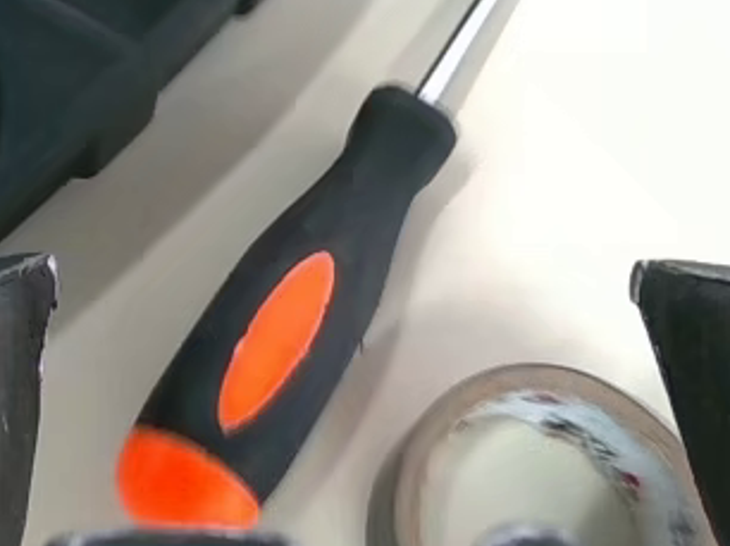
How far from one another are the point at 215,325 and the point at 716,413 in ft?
0.260

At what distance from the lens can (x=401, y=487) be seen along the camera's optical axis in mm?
148

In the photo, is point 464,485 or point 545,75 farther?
point 545,75

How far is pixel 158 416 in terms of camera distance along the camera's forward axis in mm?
140

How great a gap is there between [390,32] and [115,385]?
9.1 centimetres

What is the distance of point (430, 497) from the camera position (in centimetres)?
15.5

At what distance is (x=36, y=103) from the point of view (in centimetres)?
13.9

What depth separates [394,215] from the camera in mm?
165

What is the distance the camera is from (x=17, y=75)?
0.140 metres

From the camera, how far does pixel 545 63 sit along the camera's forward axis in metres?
0.197

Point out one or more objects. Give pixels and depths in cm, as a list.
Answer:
- screwdriver [285, 325]: 14.8 cm

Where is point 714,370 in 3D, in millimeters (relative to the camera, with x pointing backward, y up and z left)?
(-91, -9, -33)

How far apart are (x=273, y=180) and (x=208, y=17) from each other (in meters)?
0.032

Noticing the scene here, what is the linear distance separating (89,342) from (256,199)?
4.0cm

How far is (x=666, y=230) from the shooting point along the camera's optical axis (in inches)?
7.36

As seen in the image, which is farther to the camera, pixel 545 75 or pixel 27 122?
pixel 545 75

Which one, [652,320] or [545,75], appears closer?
[652,320]

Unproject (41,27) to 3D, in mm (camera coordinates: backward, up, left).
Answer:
(-144, 39, 50)
